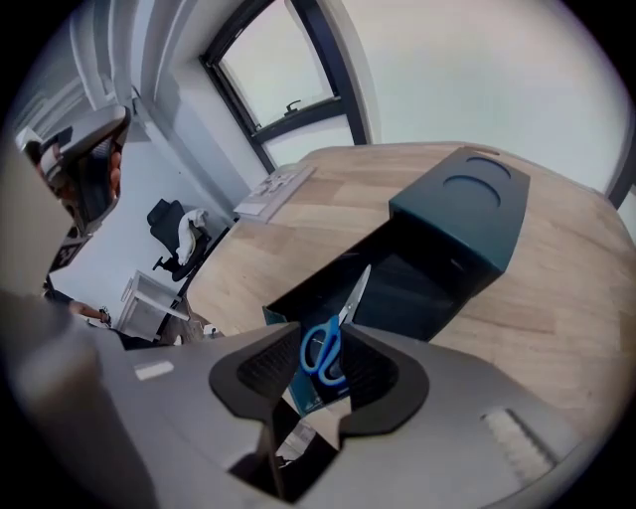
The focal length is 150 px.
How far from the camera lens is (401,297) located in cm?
16.7

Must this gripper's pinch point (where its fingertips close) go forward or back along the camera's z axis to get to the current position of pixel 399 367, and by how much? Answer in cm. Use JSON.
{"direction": "back", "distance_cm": 5.4}

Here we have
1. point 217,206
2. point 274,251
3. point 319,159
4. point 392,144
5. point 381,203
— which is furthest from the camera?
point 217,206

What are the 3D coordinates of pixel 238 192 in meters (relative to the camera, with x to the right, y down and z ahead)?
(-0.827, -0.610, 1.361)

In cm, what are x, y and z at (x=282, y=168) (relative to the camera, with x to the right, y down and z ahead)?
(-14.0, -31.3, 51.0)

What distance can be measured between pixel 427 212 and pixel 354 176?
0.275m

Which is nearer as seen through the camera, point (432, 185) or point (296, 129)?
point (432, 185)

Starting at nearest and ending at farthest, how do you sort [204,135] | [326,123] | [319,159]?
[319,159]
[326,123]
[204,135]

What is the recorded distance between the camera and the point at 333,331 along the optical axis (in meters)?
0.165

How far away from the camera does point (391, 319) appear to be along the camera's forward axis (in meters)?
0.158

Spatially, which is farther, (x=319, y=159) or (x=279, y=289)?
(x=319, y=159)

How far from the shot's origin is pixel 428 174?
0.181 m

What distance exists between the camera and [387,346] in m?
0.067

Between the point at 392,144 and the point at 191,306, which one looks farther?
the point at 392,144

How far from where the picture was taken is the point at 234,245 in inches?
15.39

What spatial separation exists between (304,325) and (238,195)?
5.429ft

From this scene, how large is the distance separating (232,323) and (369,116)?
40.71 inches

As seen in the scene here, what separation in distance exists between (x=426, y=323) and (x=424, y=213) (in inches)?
4.90

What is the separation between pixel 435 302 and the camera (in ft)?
0.480

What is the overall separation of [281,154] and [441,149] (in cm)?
117.0

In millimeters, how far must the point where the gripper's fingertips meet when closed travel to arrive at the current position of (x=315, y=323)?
94

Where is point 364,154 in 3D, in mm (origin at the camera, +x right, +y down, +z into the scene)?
(144, -320, 431)

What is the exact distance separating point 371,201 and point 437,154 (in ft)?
0.896

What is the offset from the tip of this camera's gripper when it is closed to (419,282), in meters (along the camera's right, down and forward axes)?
(0.131, -0.015, 0.060)

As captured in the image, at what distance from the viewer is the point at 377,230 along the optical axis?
0.589 ft

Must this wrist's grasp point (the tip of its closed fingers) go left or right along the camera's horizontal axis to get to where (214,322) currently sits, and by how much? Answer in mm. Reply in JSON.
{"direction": "left", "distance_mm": 213}

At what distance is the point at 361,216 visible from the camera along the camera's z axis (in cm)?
27.6
